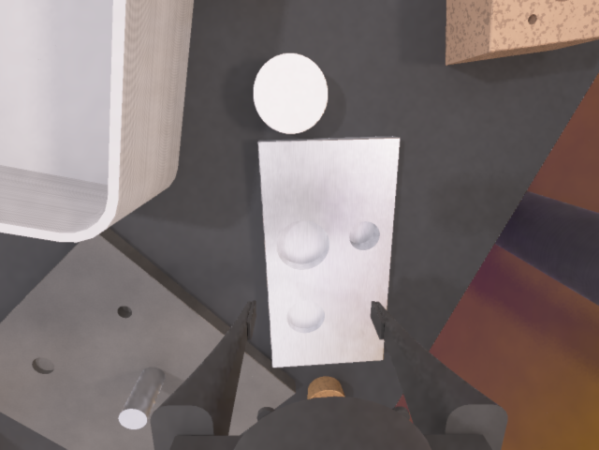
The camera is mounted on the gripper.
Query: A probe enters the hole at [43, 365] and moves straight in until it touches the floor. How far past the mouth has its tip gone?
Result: ~0.4 cm
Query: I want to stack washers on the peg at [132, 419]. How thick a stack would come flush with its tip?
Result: ~3.6 cm
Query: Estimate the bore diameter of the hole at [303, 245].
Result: ~3.5 cm
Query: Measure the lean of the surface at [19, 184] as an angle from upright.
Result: ~0°
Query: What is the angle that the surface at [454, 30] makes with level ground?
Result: ~90°
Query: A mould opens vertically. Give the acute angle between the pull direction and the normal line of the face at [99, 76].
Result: ~0°
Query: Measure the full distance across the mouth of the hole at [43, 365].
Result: ~1.5 cm
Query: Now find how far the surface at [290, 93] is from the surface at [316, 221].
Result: ~7.9 cm
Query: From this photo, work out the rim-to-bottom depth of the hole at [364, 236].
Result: ~1.2 cm
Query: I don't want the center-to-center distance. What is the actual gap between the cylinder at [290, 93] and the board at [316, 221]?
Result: ~0.5 cm
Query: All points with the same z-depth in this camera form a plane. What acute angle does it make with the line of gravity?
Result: ~70°
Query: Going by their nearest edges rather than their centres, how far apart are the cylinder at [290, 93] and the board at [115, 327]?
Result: ~12.4 cm
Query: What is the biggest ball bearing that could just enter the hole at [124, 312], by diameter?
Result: ~1.0 cm
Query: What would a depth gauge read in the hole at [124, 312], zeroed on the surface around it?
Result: ~0.7 cm
